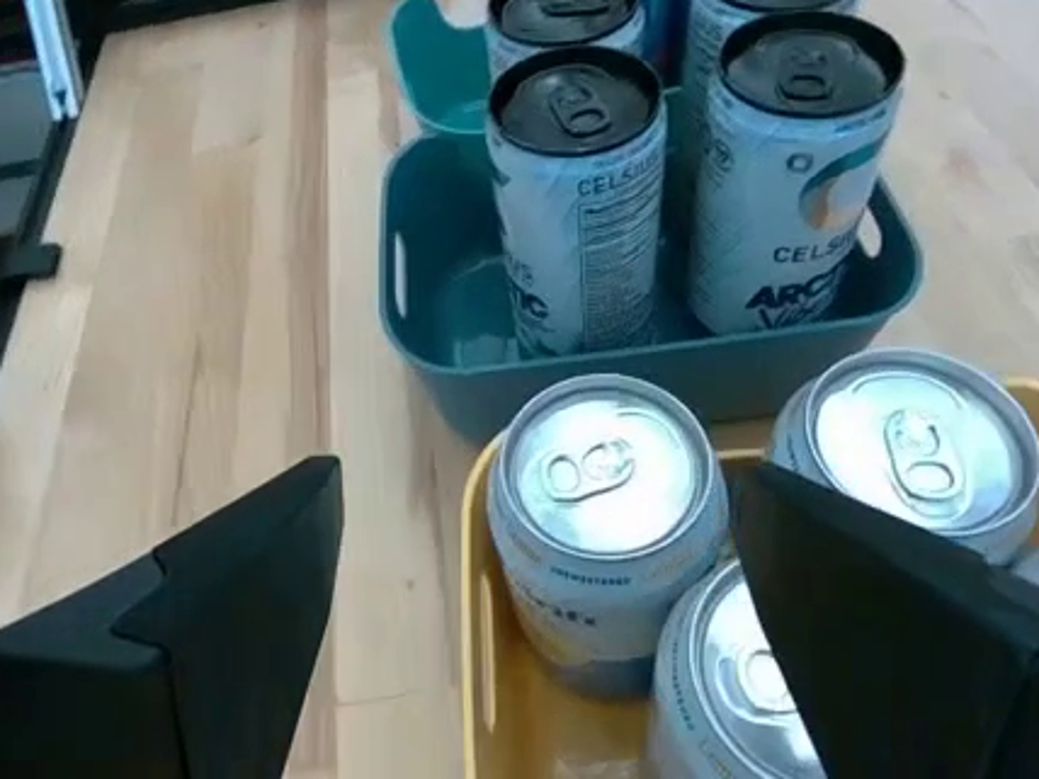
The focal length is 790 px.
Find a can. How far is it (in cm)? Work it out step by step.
Pixel: (807, 83)
Edge pixels: (702, 154), (869, 196)
Size in the image = √((869 - 702)² + (196 - 154)²) = 172 px
Real size ≈ 5.4 cm
Distance from the camera = focal length · real size / size in the image = 790 · 5.4 / 172 = 24.8 cm
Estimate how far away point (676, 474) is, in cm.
20.2
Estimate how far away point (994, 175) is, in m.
0.415
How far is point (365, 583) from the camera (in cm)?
32.5
